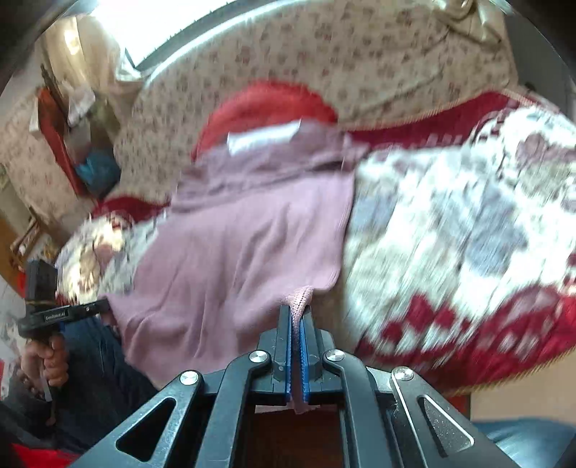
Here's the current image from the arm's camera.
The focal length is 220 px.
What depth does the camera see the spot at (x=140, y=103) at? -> Roughly 0.611 m
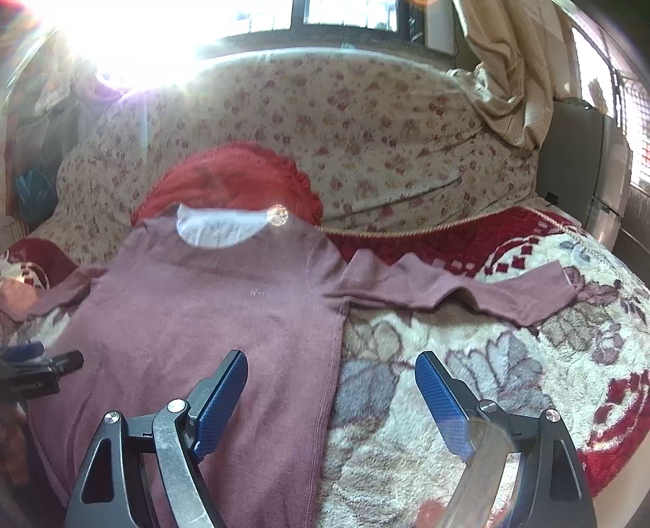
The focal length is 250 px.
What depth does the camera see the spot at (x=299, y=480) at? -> Roughly 0.130 m
